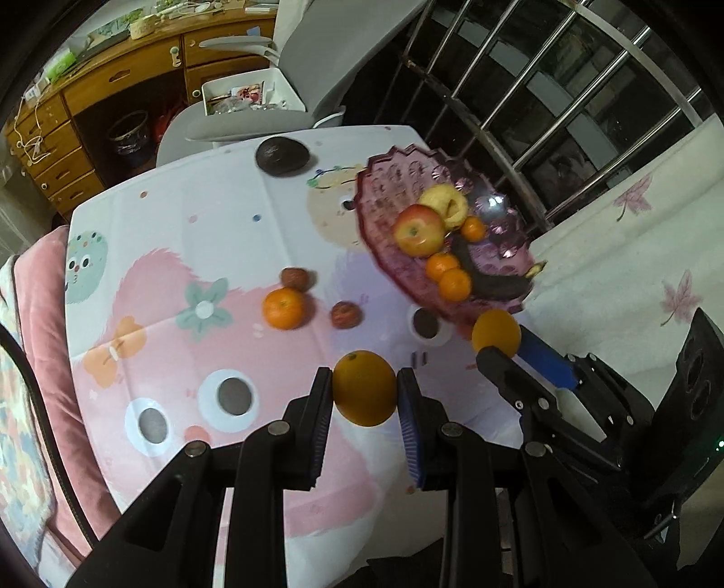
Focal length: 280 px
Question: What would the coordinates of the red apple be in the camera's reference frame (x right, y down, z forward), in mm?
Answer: [71, -92, 328]

